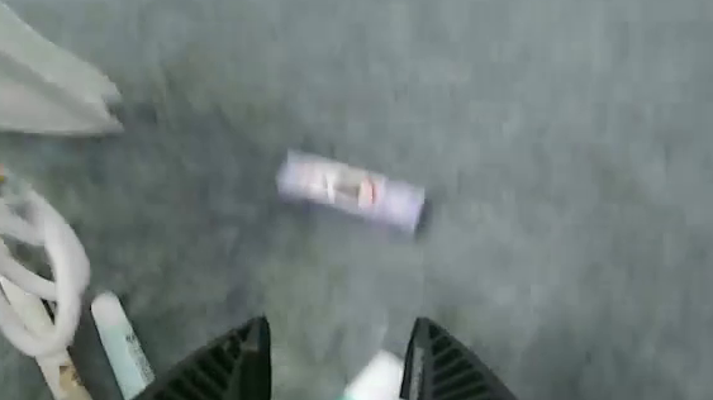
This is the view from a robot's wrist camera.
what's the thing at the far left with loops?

a coiled white cord or tube

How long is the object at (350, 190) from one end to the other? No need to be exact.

66 mm

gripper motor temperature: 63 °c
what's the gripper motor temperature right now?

63 °c

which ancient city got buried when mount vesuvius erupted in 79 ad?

pompeii

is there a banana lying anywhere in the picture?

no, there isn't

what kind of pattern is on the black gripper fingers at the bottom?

ridges

